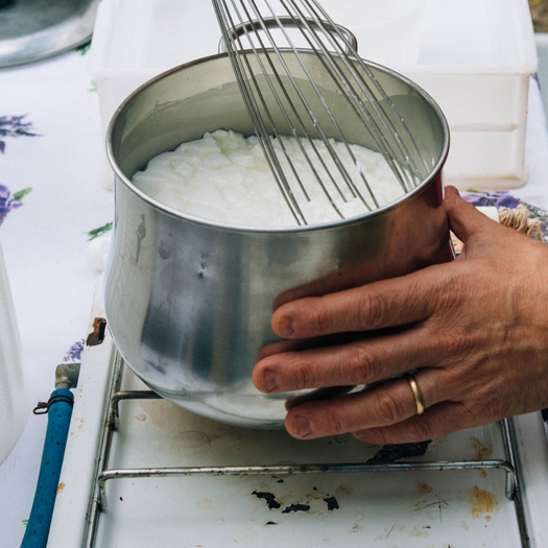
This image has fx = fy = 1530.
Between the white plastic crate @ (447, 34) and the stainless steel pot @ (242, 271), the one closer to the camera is the stainless steel pot.
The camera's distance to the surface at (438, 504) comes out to 0.9 m.
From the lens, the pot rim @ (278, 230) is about 0.8 m away.
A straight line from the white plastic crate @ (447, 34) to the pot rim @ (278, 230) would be 0.6 m long.
